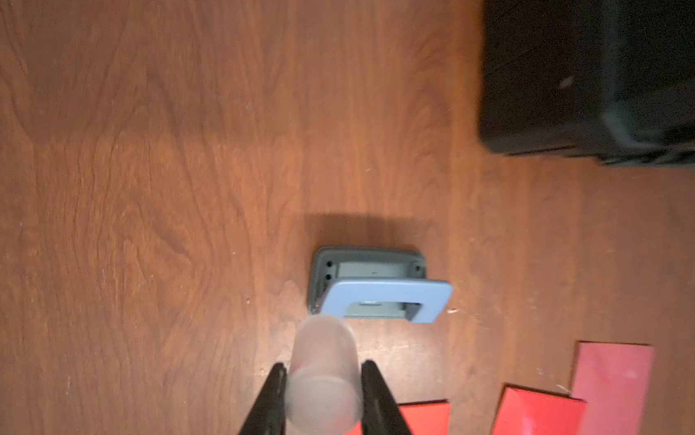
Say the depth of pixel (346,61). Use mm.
247 millimeters
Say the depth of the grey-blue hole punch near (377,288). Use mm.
204 millimeters
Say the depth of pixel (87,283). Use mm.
196 millimeters
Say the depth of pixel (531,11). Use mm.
218 millimeters
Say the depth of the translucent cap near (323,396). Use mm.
77 millimeters
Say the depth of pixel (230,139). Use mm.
225 millimeters
